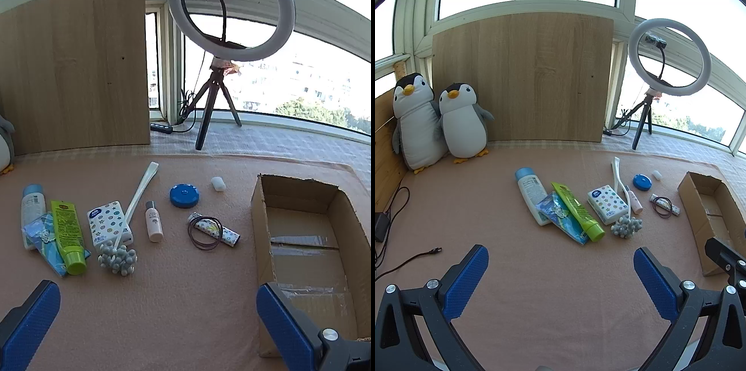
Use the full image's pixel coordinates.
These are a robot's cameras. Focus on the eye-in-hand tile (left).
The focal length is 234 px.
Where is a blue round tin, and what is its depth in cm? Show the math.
Pixel: (185, 195)
Edges: (169, 196), (199, 196)
Apparent size = 199 - 169 = 30 px
Actual size ≈ 5.0 cm
Distance = focal length * actual size / apparent size = 234 * 5.0 / 30 = 39.0 cm
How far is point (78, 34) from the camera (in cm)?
37.7
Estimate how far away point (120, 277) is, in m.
0.302
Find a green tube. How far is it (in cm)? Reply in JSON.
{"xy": [69, 237], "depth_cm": 32.7}
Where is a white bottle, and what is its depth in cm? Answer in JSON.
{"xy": [30, 205], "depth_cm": 36.8}
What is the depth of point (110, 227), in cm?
32.3
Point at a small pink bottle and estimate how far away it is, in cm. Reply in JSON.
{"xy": [154, 223], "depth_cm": 34.1}
